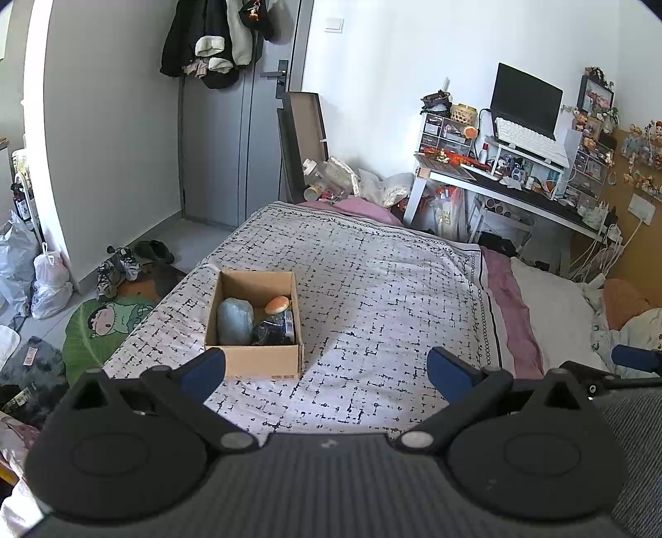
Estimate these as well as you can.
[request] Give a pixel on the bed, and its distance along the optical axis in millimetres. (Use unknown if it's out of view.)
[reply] 372,289, 738 mm
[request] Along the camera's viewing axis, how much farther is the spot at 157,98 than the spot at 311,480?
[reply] ~1263 mm
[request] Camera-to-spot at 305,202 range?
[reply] ~1177 mm
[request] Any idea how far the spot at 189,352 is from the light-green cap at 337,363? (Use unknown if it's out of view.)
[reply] unknown
